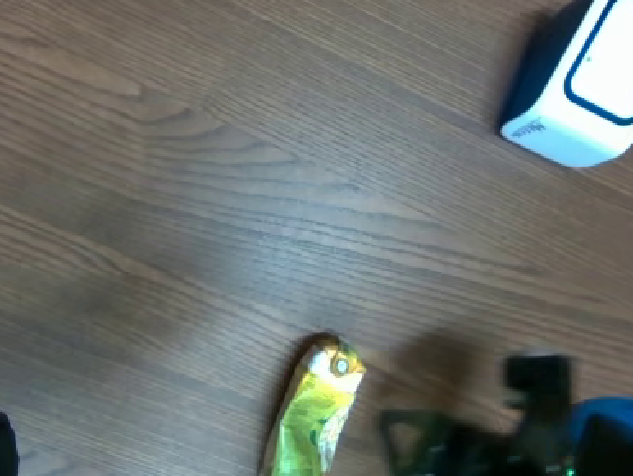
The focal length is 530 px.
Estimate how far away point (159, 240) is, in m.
0.408
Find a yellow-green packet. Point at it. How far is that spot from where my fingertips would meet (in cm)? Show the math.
Where the fingertips would meet: pixel (282, 443), depth ≈ 9.5 cm
Yellow-green packet: pixel (325, 381), depth ≈ 40.7 cm
Forward = object depth - fingertip depth = 40.7 - 9.5 = 31.2 cm
Right of the fingertips ≈ 3.0 cm
Down from the fingertips ≈ 6.3 cm
Total distance = √(forward² + right² + down²) = √(31.2² + 3.0² + 6.3²) = 32.0 cm
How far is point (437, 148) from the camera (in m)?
0.448
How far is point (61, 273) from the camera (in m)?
0.396
